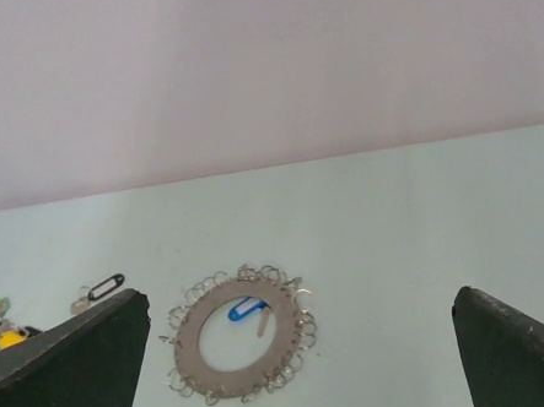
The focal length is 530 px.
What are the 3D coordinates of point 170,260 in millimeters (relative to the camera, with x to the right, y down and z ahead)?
(-124, 71, 654)

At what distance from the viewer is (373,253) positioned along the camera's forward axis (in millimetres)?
562

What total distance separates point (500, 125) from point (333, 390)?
0.386 meters

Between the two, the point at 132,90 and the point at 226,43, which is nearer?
the point at 226,43

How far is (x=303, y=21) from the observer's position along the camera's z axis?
1.897 ft

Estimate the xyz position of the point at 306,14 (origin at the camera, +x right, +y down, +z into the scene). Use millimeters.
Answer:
(37, -200, 572)

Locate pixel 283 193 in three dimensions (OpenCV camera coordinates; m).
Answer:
(0.015, -0.012, 0.675)

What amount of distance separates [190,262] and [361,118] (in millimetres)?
273

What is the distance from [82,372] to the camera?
10.5 cm

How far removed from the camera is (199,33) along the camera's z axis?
1.988 ft

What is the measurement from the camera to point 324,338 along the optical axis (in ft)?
1.658

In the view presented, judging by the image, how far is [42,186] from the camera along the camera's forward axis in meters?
0.816

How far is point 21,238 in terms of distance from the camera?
782 mm

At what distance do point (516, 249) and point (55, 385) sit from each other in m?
0.500

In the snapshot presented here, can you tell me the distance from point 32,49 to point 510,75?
55.4cm

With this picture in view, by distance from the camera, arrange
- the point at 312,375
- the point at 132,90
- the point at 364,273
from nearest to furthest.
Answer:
the point at 312,375 < the point at 364,273 < the point at 132,90

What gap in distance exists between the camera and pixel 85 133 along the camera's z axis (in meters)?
0.732

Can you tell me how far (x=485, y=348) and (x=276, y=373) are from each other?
1.309ft

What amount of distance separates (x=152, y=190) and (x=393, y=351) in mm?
434

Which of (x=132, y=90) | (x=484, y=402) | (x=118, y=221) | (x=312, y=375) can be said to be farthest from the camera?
(x=118, y=221)

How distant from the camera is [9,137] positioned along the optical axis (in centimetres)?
75.5

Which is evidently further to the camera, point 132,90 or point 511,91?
point 132,90

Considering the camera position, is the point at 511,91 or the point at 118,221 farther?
the point at 118,221
